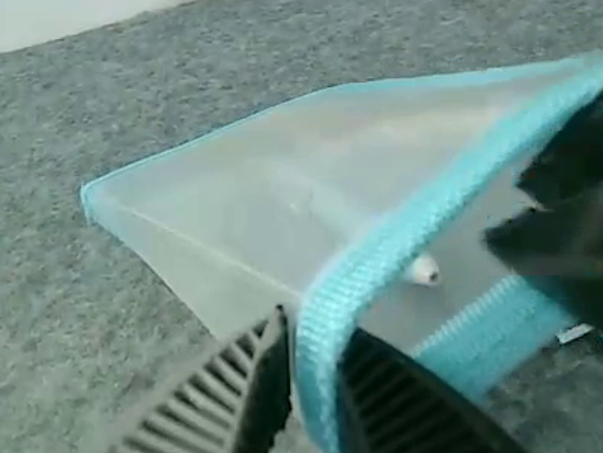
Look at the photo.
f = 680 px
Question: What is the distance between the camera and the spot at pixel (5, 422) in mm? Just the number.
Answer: 242

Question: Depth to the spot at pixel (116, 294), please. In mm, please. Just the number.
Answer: 271

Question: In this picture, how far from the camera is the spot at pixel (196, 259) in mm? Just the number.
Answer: 264

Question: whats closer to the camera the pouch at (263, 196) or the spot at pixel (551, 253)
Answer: spot at pixel (551, 253)

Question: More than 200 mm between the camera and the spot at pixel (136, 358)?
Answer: Yes

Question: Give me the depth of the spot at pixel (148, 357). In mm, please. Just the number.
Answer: 247

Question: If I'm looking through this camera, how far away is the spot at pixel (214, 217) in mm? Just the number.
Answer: 263

